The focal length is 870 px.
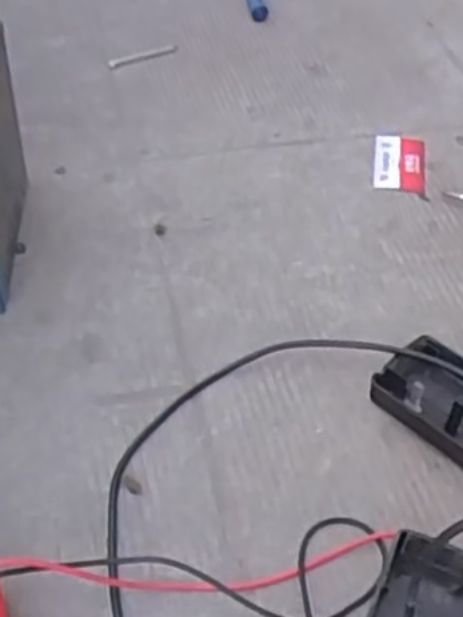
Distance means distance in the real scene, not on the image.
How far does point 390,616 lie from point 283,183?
0.437 meters

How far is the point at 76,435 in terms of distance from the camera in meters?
0.615

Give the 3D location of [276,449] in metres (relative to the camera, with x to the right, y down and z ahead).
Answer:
(0.032, 0.100, 0.617)

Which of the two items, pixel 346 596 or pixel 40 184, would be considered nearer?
pixel 346 596

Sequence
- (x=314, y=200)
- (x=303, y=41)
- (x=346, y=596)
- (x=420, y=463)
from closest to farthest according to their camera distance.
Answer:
(x=346, y=596), (x=420, y=463), (x=314, y=200), (x=303, y=41)

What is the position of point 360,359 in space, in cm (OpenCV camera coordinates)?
(9.9, 3.9, 66.9)

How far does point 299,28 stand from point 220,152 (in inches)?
11.13

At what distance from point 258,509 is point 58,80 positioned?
573 millimetres

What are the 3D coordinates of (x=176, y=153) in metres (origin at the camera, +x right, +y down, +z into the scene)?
(-0.054, -0.153, 0.868)

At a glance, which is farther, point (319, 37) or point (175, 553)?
point (319, 37)

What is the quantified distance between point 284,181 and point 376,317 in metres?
0.192

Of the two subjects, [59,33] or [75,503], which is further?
[59,33]

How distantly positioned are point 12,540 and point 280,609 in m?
0.175

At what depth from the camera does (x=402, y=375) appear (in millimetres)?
648

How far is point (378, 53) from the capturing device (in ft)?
3.386

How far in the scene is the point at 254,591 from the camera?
0.536m

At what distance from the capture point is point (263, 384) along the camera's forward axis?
656mm

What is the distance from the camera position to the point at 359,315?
709 mm

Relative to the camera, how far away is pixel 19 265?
0.739m

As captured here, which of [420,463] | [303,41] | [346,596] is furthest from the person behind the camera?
[303,41]

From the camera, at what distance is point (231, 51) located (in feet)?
3.407

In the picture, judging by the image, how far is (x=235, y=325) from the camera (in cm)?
70.2

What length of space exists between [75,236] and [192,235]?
10.3cm
